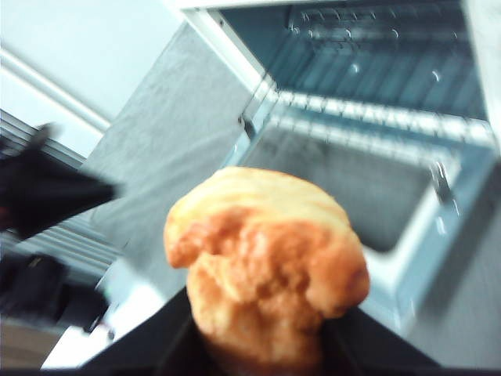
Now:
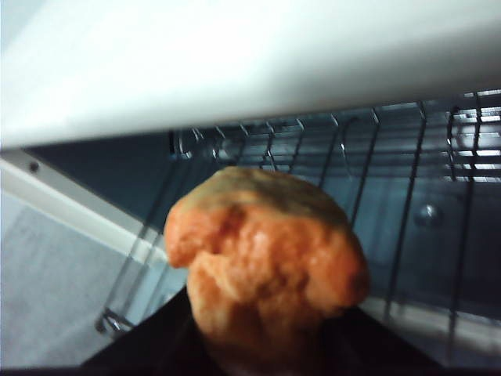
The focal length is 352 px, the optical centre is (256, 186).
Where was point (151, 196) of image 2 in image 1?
[271, 54]
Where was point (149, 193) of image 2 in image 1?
[270, 52]
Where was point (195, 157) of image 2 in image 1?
[300, 35]
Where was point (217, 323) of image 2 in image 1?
moved
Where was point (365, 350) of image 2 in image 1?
on the gripper
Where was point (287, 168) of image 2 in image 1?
[357, 47]
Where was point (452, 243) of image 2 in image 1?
[444, 92]
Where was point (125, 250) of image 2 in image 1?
[252, 88]
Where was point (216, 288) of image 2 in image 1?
moved
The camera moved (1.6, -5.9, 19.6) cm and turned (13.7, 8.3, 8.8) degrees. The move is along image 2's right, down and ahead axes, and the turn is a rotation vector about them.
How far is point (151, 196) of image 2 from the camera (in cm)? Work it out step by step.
In image 1: (271, 54)
Lens distortion: small
Without the rotation = (271, 54) rotated by (-13.7, -8.3, -8.8) degrees = (207, 146)
Shift in x = 207 − 151 = 56 px
Pixels from centre = 207 − 256 = -49 px
Depth = (focal length × move right − pixels from centre × move ahead) ÷ shift = (352 × 1.6 − (-49) × 19.6) ÷ 56 = (563.2 − (-960.4)) ÷ 56 = 1523.6 ÷ 56 = 27.2 cm
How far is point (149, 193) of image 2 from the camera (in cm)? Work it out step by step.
In image 1: (270, 52)
Lens distortion: small
Without the rotation = (270, 52) rotated by (-13.7, -8.3, -8.8) degrees = (206, 144)
Shift in x = 206 − 149 = 57 px
Pixels from centre = 206 − 256 = -50 px
Depth = (focal length × move right − pixels from centre × move ahead) ÷ shift = (352 × 1.6 − (-50) × 19.6) ÷ 57 = (563.2 − (-980)) ÷ 57 = 1543.2 ÷ 57 = 27.1 cm
